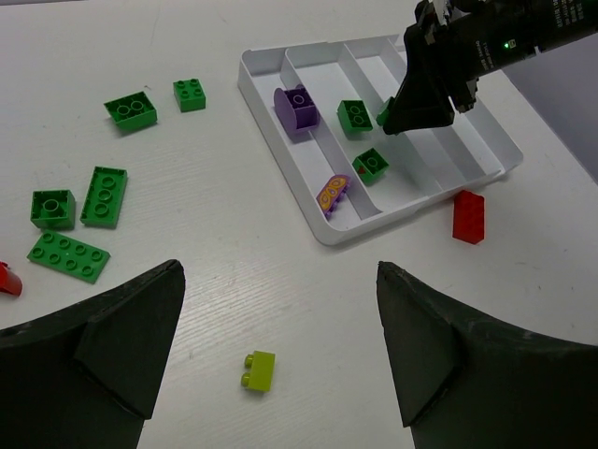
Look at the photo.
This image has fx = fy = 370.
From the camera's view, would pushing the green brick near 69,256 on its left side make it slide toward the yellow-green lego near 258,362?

Yes.

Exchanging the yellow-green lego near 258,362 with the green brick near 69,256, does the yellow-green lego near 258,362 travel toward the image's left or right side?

Left.

